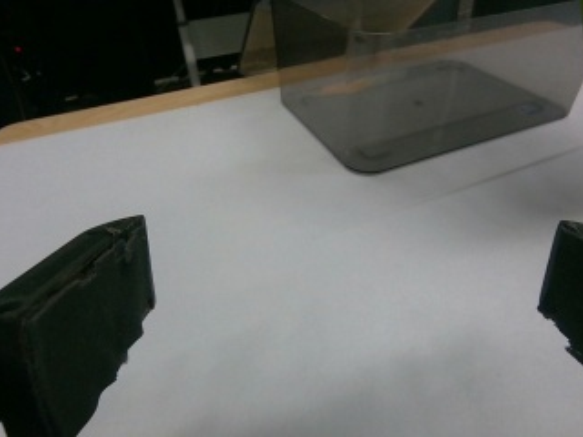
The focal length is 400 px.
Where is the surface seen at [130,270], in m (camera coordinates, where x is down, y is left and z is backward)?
(0.010, 0.031, -0.077)

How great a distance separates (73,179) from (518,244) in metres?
0.314

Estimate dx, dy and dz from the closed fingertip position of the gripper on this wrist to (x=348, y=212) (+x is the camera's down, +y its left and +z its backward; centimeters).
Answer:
(-1.2, -2.3, -14.7)

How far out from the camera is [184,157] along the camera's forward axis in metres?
0.324

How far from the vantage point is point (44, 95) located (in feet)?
5.283

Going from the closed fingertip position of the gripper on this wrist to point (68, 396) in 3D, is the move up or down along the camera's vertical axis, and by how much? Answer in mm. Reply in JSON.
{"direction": "down", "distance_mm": 19}

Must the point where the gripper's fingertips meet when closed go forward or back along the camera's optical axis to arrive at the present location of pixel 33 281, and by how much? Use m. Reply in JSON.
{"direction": "back", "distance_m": 0.051}

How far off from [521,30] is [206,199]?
24.4 centimetres

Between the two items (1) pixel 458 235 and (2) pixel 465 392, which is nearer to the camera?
(2) pixel 465 392

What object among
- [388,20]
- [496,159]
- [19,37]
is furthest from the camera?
[19,37]

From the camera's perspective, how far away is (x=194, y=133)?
1.159 feet

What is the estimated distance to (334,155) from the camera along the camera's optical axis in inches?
12.27

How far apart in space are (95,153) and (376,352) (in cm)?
28.1

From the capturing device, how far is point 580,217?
0.241 meters

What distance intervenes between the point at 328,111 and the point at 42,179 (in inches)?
8.84

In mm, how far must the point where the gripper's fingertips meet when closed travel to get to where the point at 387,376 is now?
90

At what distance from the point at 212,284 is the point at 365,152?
0.139 meters

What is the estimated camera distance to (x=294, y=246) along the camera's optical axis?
23.8 cm

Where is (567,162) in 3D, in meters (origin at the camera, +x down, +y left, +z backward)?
(-0.042, -0.207, -0.286)

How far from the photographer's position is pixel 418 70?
247 mm

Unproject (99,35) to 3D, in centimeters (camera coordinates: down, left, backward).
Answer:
(-69.7, 72.9, -153.1)

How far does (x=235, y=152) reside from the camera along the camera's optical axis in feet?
1.069

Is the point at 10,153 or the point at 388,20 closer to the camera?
the point at 10,153

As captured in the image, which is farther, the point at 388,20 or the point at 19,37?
the point at 19,37

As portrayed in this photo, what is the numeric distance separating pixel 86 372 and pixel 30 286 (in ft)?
0.053

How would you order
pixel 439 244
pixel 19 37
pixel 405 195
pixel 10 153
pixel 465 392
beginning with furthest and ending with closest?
pixel 19 37 → pixel 10 153 → pixel 405 195 → pixel 439 244 → pixel 465 392

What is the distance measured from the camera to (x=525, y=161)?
0.957 feet
